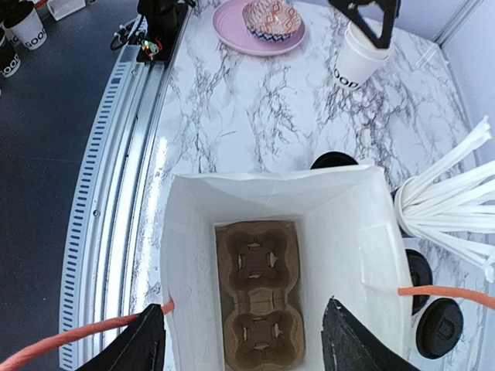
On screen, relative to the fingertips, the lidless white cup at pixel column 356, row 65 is higher.
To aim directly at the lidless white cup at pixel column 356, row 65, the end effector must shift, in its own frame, up.
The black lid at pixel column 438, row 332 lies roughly 13 in from the fingertips.
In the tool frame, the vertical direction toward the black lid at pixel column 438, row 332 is down.
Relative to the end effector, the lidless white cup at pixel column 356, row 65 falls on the right.
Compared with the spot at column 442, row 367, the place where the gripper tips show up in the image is higher.
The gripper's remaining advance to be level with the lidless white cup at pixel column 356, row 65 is 15 in.
